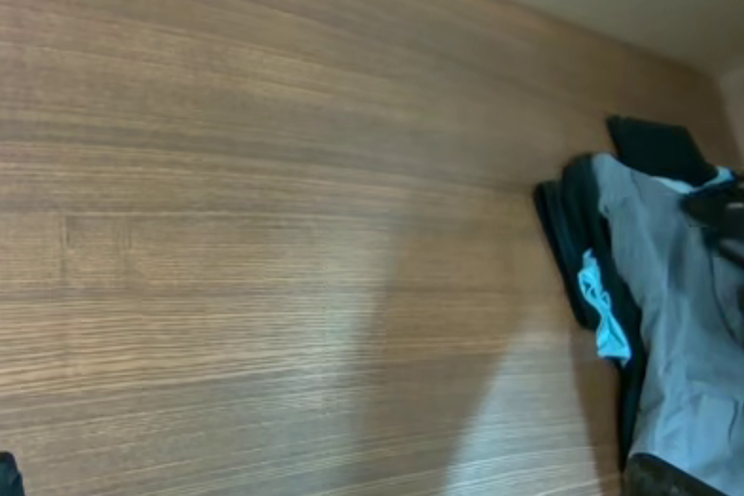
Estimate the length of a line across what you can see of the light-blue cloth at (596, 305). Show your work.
Physical size ≈ 9.3 cm
Edges: (581, 267), (617, 359)
Apparent size = √((617 - 581)² + (359 - 267)²) = 99 px
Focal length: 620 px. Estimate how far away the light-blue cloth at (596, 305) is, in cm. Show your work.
Depth = focal length × physical size / apparent size = 620 × 9.3 / 99 = 58.2 cm
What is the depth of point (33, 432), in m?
0.317
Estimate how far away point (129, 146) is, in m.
0.391
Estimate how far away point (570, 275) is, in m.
0.584
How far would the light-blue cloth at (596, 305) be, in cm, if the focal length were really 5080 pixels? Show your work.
Depth = focal length × physical size / apparent size = 5080 × 9.3 / 99 = 477.2 cm
